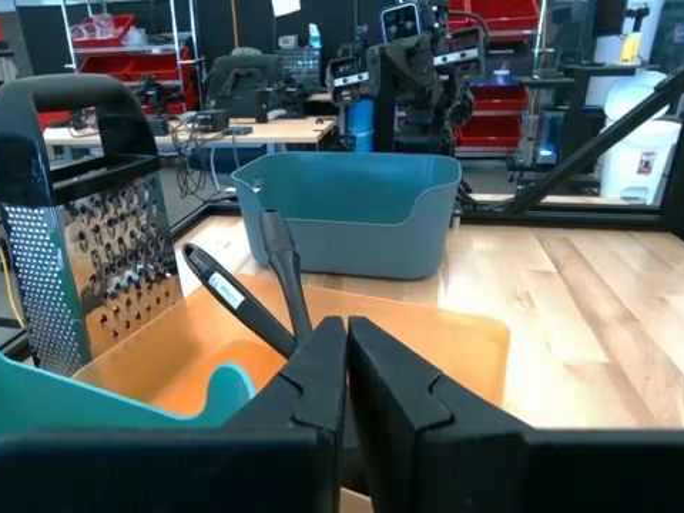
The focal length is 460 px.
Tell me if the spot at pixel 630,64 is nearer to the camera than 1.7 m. No.
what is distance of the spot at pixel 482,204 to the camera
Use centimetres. 78.1 cm.
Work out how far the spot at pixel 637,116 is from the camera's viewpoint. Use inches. 26.5 in.
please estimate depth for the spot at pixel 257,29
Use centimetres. 430.6 cm.
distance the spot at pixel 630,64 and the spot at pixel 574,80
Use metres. 0.342 m.
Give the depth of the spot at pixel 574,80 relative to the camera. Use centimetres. 350.4 cm.
